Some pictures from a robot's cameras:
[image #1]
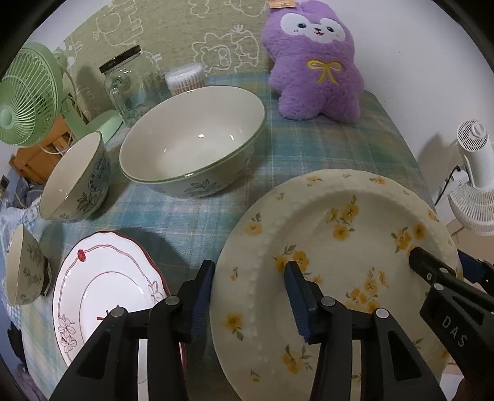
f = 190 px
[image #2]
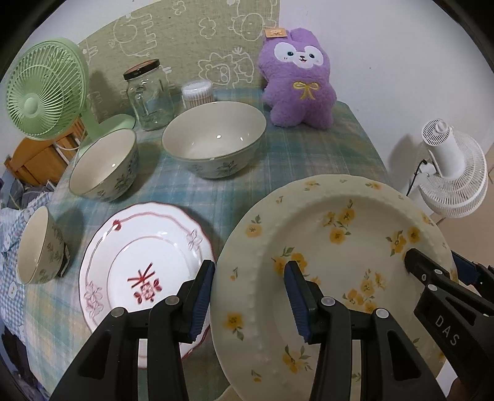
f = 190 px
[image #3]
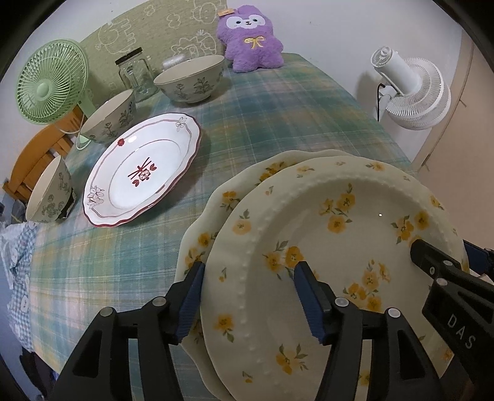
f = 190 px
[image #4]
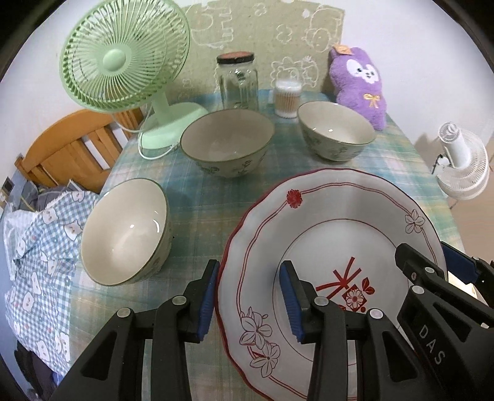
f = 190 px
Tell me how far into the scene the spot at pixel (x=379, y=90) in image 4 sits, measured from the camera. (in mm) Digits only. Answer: 282
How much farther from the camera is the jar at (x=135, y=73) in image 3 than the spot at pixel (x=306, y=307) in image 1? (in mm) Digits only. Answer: 207
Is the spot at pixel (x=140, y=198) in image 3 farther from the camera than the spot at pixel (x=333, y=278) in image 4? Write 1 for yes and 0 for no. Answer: 1
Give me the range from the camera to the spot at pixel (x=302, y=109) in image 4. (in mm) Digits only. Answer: 258
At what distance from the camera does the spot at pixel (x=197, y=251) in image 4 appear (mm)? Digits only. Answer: 223
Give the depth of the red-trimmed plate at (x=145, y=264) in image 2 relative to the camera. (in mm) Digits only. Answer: 186
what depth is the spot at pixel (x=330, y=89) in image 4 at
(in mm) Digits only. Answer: 404
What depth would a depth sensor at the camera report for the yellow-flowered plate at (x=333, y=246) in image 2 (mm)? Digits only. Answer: 140
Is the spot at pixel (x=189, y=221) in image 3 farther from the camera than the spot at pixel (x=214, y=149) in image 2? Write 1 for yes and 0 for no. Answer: 0
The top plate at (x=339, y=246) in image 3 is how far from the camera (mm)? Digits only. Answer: 128
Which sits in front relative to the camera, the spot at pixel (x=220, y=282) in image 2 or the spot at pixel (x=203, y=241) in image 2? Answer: spot at pixel (x=220, y=282) in image 2
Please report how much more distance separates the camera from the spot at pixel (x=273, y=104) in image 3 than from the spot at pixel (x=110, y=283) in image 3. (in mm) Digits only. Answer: 99
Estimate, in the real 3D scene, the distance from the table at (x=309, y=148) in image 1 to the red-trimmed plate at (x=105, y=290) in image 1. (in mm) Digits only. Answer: 265
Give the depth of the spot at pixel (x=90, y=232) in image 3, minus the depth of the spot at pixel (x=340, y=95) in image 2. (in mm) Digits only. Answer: -178
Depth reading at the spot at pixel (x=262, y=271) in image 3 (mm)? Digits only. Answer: 114
